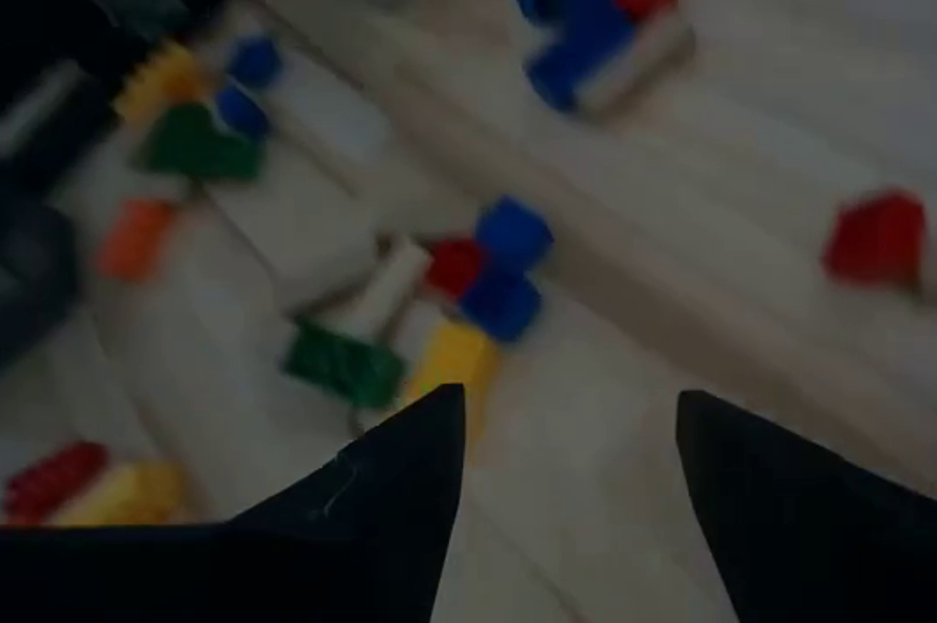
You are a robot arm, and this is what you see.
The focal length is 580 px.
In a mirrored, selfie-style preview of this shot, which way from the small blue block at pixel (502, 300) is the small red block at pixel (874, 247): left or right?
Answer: left
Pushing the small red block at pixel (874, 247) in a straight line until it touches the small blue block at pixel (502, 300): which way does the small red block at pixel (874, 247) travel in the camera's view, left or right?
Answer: left
